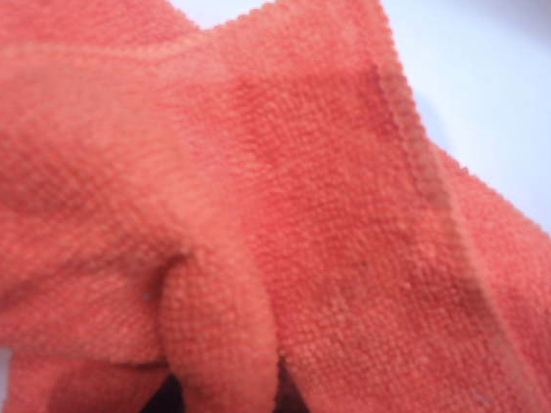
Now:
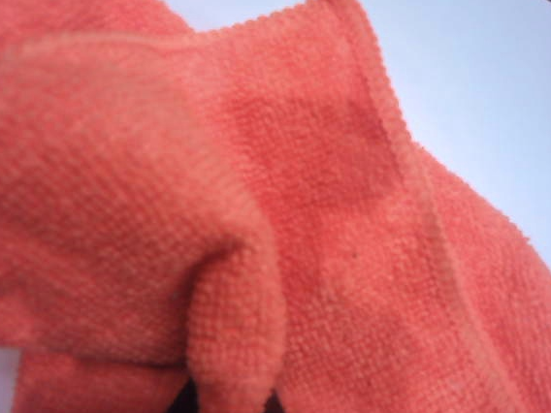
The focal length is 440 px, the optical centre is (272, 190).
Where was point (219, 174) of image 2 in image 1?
moved
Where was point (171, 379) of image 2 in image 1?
moved
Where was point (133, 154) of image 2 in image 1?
moved
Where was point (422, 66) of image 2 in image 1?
out of view
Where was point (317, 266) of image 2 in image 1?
moved
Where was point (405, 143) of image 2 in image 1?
moved
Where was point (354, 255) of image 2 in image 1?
moved
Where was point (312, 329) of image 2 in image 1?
moved
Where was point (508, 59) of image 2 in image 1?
out of view
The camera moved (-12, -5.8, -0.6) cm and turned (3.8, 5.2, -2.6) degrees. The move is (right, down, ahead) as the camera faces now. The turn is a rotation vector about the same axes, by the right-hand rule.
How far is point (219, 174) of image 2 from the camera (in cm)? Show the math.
Match in image 1: it moved, so can't triangulate
Estimated depth: about 9.4 cm
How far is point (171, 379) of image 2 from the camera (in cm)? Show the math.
Match in image 1: it moved, so can't triangulate
Estimated depth: about 9.1 cm
